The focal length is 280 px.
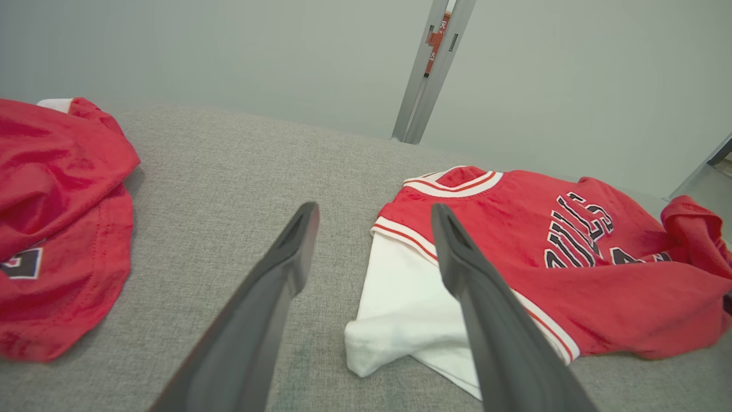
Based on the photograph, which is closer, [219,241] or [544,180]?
[219,241]

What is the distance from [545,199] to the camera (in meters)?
0.287

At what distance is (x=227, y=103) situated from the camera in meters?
0.647

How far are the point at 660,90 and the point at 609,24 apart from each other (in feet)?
0.871

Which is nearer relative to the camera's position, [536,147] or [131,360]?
[131,360]

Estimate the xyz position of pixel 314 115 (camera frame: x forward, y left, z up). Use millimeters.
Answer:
(681, 125, 200)

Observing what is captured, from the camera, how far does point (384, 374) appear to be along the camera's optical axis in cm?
15.3

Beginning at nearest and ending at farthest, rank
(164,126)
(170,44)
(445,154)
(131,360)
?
(131,360) → (164,126) → (445,154) → (170,44)

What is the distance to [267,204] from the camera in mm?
230

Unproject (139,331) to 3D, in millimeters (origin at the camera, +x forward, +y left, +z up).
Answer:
(140, 118, -70)

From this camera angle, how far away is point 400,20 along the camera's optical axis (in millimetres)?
569

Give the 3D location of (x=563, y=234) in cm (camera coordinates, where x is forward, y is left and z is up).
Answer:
(25.9, -18.7, -3.6)

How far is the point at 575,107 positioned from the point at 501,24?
0.308 m

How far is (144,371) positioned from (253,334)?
0.118 m

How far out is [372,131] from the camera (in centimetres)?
71.3

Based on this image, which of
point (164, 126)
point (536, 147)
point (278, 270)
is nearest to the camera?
point (278, 270)

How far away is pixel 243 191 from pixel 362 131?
51.1 cm

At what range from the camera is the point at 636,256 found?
0.291 meters

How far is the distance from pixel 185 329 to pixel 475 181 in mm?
271

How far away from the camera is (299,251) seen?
0.265 feet

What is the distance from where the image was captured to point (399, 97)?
0.667 m

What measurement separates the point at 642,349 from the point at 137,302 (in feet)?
1.083

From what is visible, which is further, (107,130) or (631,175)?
(631,175)
